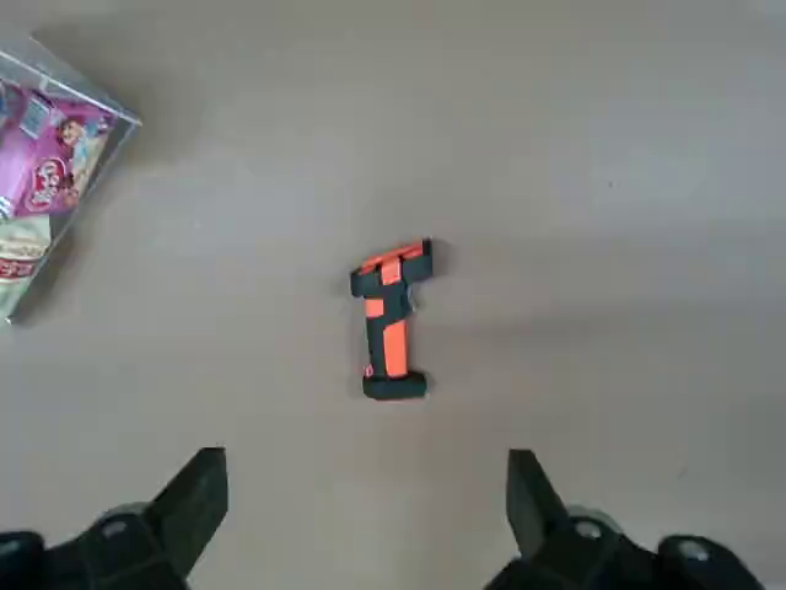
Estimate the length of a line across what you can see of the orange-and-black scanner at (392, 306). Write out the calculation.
Actual size ≈ 18.2 cm
Opposite edges: (390, 251), (397, 399)
Apparent size = sqrt((397 - 390)^2 + (399 - 251)^2) = 148 px
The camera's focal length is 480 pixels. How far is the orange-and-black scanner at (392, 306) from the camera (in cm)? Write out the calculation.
Depth = focal length * actual size / apparent size = 480 * 18.2 / 148 = 59.0 cm
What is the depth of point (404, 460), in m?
0.631
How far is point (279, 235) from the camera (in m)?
0.596
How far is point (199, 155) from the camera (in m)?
0.584
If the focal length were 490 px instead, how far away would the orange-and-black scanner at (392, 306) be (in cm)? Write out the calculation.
Depth = focal length * actual size / apparent size = 490 * 18.2 / 148 = 60.3 cm
